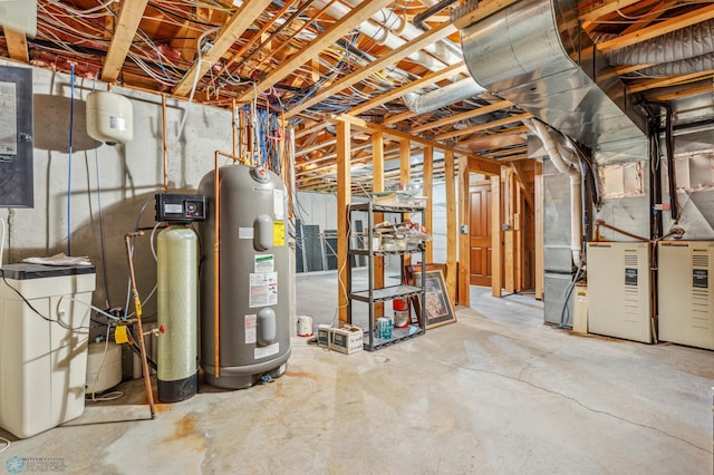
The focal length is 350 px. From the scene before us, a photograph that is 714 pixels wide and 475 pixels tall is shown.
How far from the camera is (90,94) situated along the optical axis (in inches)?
92.7

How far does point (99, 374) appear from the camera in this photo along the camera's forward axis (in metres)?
2.35

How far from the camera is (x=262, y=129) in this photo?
3518mm

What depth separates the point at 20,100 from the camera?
2.22 metres

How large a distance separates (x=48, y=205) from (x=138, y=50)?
131 centimetres

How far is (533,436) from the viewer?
189 centimetres

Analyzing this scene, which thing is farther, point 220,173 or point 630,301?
point 630,301

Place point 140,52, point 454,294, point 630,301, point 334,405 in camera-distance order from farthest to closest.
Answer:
point 454,294 → point 630,301 → point 140,52 → point 334,405

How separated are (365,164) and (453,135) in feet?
6.23

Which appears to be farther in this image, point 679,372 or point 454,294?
point 454,294

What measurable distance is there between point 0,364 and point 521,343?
3.96 m

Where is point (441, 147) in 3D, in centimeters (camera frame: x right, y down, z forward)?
(119, -127, 493)

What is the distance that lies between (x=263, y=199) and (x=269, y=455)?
157 cm

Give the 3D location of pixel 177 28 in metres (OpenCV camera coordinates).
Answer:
(-1.34, -1.57, 2.61)

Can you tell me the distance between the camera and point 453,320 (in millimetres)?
4316

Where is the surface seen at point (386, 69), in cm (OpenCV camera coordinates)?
(25, -142, 294)

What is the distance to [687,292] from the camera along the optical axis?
3.37 metres

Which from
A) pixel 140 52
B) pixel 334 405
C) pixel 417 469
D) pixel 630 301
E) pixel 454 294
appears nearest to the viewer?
pixel 417 469

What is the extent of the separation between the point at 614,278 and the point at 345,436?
11.2 ft

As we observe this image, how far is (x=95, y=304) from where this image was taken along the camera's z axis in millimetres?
2582

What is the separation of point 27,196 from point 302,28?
2.07 m

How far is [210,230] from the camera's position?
2418 mm
